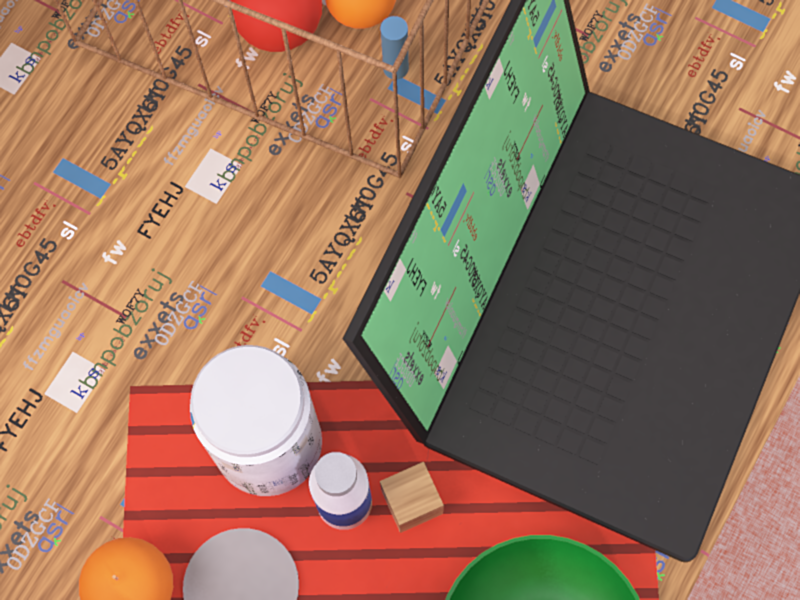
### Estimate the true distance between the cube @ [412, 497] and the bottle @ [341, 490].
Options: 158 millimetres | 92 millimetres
92 millimetres

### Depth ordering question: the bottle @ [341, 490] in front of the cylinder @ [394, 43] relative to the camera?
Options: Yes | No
Yes

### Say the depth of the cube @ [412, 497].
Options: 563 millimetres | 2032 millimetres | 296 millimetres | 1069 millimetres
1069 millimetres

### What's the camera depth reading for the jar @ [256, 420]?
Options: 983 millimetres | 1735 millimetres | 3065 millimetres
983 millimetres

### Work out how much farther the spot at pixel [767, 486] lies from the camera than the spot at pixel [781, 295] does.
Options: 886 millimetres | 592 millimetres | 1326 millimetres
592 millimetres

